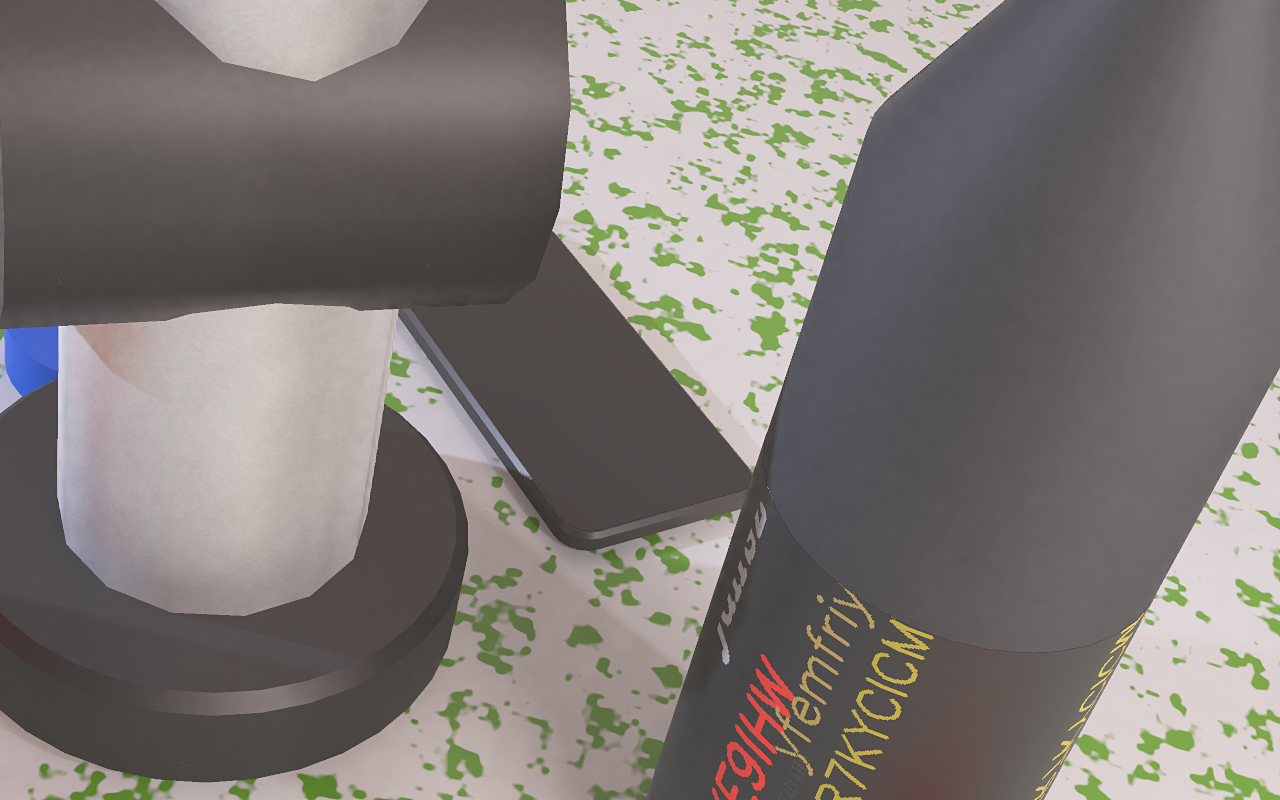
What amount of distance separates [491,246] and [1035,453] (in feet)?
0.469

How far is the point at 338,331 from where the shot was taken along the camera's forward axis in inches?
17.40

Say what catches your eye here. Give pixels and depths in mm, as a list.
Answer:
- phone (581, 409): 624 mm

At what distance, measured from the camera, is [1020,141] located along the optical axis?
317 mm

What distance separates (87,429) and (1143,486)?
10.21 inches

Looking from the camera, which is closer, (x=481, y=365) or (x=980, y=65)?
(x=980, y=65)

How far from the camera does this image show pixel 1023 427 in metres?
0.331

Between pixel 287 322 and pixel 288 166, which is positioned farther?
pixel 287 322

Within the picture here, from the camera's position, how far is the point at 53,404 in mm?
536

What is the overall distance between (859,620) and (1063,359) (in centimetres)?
7.7

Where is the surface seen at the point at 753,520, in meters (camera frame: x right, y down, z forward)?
(0.024, 0.025, 0.396)

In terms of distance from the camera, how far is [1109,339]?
0.316 m

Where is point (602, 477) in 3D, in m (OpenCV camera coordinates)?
(-0.012, 0.025, 0.600)

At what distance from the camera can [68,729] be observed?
47.8 cm

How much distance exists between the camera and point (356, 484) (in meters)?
0.492

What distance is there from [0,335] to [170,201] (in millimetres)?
249

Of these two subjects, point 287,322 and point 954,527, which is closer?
point 954,527

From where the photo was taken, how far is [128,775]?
1.601 ft
